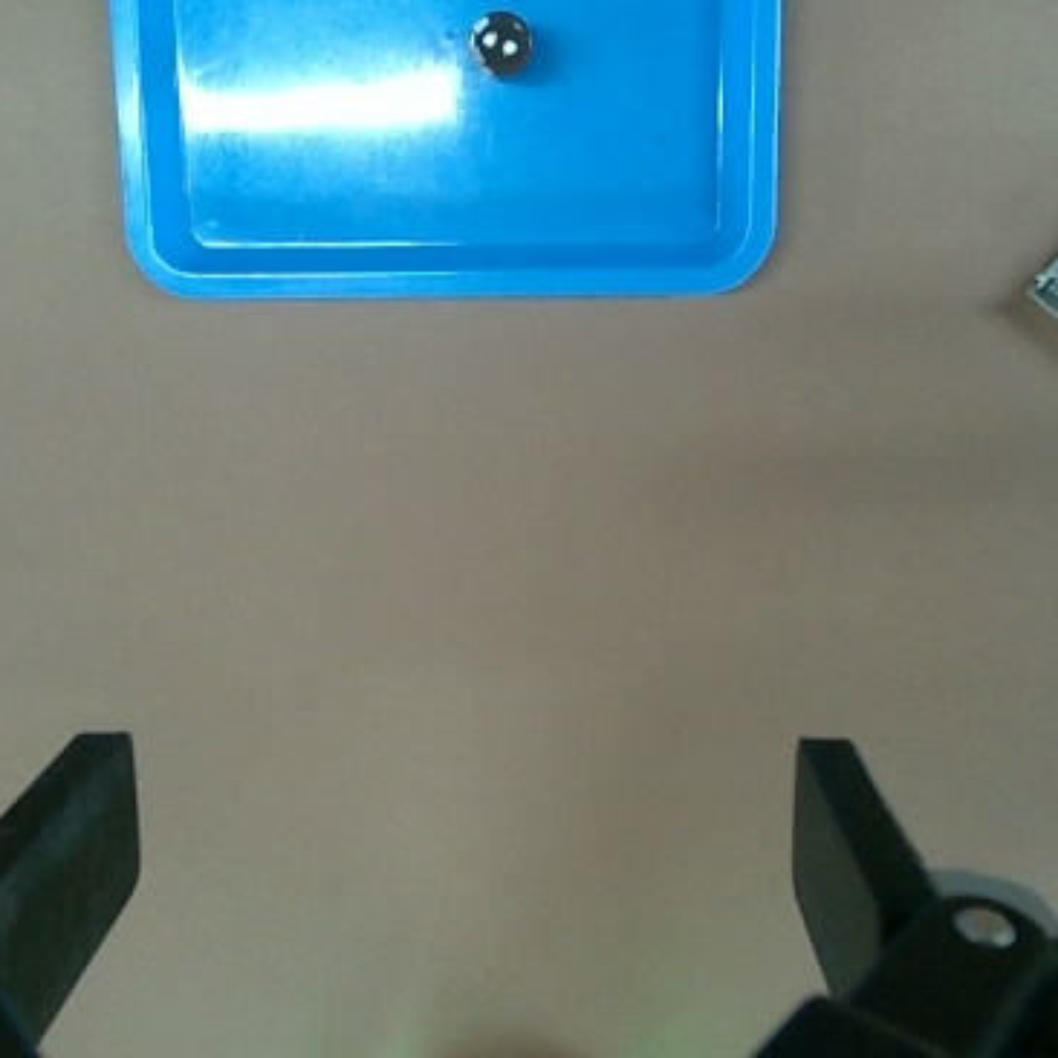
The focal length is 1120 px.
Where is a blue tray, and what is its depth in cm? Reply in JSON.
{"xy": [151, 18], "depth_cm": 56.8}
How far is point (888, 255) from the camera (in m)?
0.594
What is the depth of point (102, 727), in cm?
65.3
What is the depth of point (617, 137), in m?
0.588
